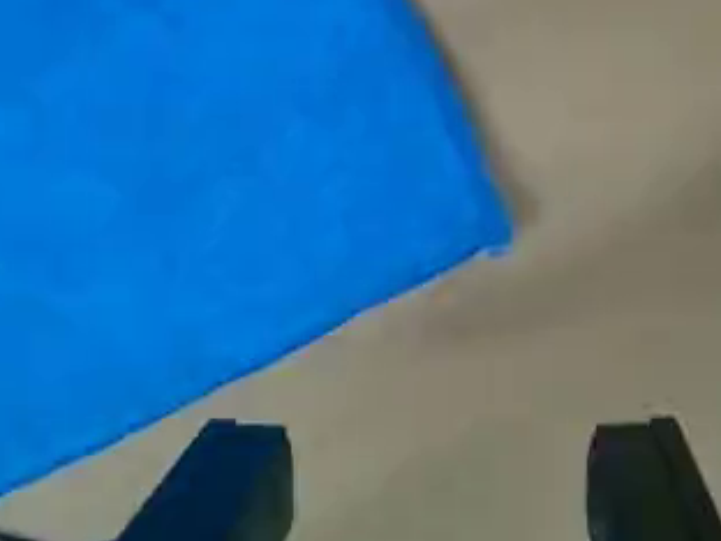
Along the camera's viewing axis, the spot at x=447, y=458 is 23.7 cm out.
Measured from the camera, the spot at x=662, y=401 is 21.7 cm away.
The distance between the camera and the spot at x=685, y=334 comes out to 20.8 cm.
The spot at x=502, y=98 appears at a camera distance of 19.2 cm.
